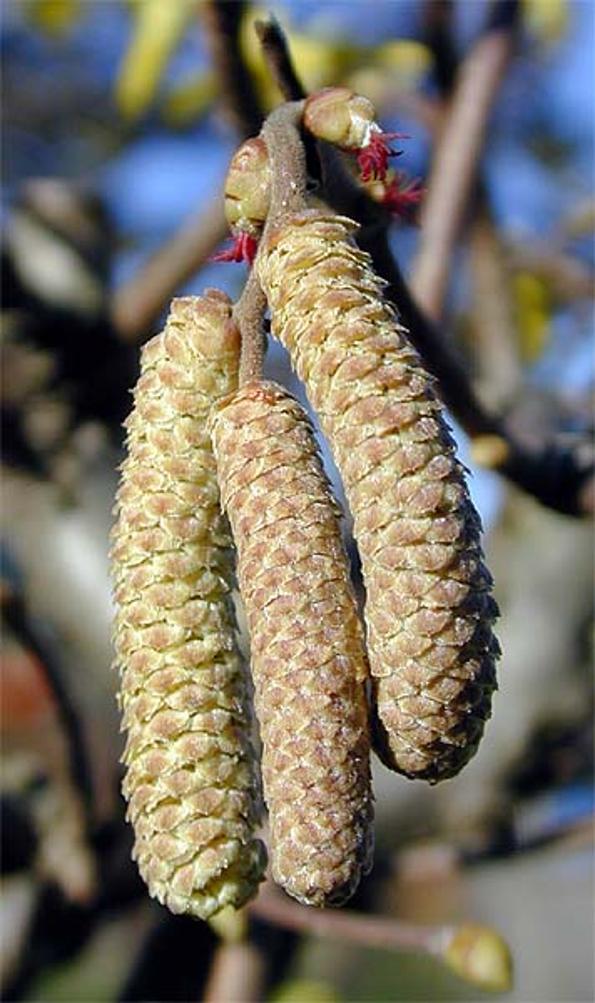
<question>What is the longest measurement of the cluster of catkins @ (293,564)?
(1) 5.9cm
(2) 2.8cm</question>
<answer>(1) 5.9cm</answer>
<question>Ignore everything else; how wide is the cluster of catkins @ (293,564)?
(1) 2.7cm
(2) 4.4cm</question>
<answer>(1) 2.7cm</answer>
